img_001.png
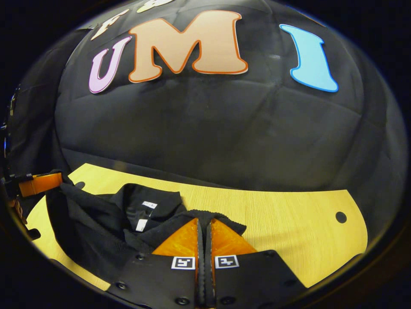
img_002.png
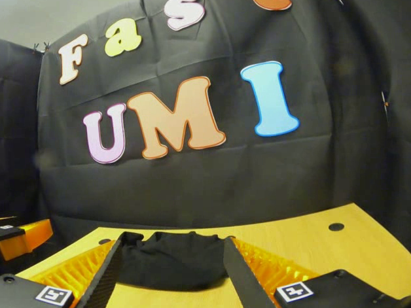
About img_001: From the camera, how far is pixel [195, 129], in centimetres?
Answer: about 38.0 centimeters
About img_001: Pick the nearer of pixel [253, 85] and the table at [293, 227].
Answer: the table at [293, 227]
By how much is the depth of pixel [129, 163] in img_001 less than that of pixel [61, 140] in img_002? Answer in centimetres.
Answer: 51.5 centimeters
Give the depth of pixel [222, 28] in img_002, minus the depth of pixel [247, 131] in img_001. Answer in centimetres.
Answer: 39.3 centimeters
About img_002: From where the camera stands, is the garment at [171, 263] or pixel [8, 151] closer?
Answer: the garment at [171, 263]
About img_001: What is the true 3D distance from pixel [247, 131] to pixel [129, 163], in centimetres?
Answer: about 42.2 centimeters
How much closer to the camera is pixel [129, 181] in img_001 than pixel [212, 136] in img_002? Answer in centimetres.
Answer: 40.8 centimeters
